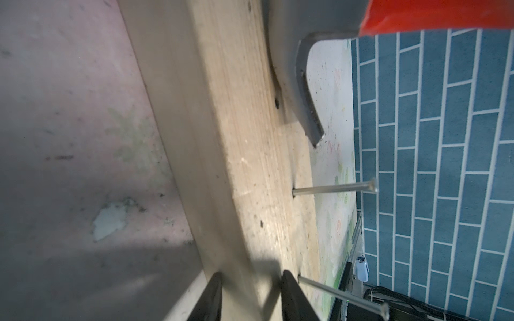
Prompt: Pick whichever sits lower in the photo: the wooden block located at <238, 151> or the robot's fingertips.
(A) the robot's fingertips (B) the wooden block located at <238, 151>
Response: A

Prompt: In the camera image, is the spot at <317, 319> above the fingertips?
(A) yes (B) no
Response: B

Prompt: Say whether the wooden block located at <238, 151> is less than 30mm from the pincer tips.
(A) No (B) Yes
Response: A

